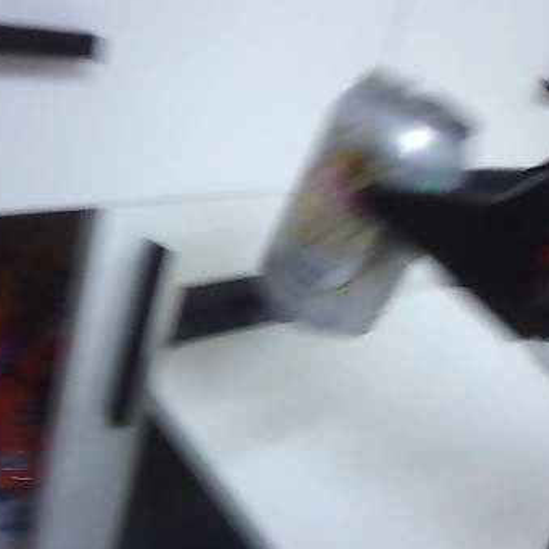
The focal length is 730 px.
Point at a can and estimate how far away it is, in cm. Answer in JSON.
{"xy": [334, 261], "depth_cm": 32.3}
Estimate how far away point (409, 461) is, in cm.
49.4
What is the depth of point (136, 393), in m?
0.53
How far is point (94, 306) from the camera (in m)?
0.48
